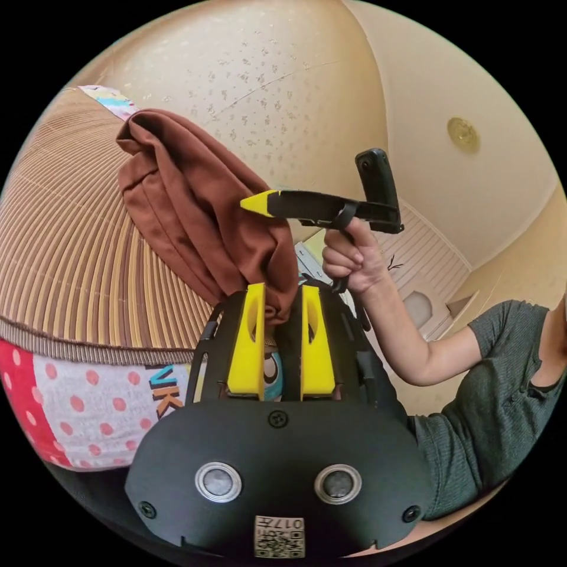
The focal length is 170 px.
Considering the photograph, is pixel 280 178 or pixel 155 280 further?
pixel 280 178

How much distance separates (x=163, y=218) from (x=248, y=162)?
1.83 m

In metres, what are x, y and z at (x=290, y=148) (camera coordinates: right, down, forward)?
(0.064, -1.643, 1.543)

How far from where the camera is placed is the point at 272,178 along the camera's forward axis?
69.14 inches

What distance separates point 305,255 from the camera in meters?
2.83

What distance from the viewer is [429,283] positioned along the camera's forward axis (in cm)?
239.9

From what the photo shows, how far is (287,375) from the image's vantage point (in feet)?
0.99

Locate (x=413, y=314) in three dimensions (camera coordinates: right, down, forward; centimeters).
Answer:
(226.2, 44.9, 240.8)

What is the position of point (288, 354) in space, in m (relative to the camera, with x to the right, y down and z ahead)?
(0.006, 0.131, 0.322)

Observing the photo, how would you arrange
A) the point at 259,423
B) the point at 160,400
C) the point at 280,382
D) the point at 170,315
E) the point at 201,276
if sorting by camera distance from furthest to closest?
the point at 280,382 → the point at 201,276 → the point at 170,315 → the point at 160,400 → the point at 259,423

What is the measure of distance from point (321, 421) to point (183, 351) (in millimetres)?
150

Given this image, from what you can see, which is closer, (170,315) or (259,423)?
(259,423)

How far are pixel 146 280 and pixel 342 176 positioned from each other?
9.499 feet

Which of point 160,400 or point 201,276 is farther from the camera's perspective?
point 201,276

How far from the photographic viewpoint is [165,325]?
0.14 meters

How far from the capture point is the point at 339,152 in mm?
1822

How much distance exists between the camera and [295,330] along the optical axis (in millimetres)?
330

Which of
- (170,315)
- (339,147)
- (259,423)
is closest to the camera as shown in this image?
(259,423)

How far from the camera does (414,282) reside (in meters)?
2.54

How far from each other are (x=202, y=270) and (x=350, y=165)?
289.4 cm

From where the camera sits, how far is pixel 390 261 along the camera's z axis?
280.8 cm

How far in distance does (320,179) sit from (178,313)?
101.06 inches

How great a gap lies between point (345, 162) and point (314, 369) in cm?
287.3
